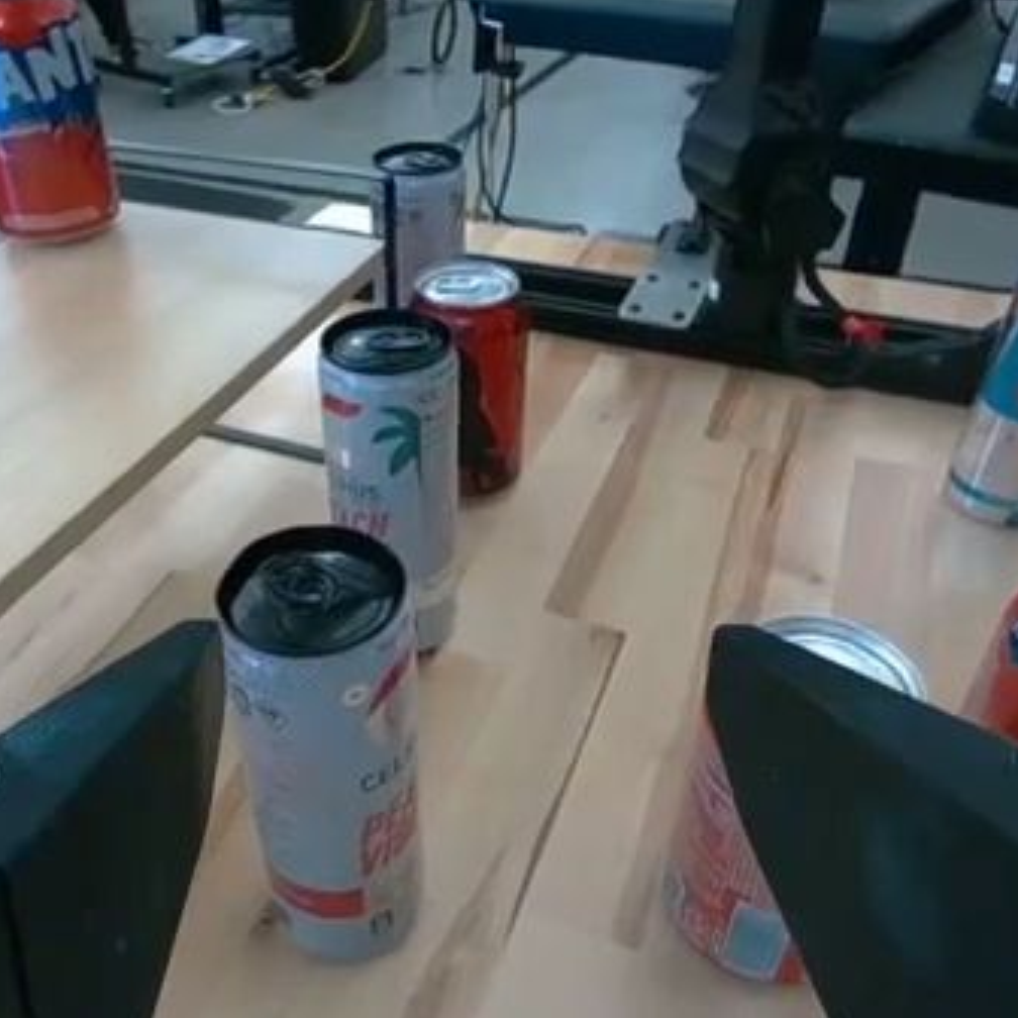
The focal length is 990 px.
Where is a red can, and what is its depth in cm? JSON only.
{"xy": [22, 59], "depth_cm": 45.3}
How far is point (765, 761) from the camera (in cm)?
9.3
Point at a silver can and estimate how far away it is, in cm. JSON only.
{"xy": [386, 374], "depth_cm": 37.7}
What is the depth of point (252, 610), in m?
0.273
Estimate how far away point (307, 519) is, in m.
0.557
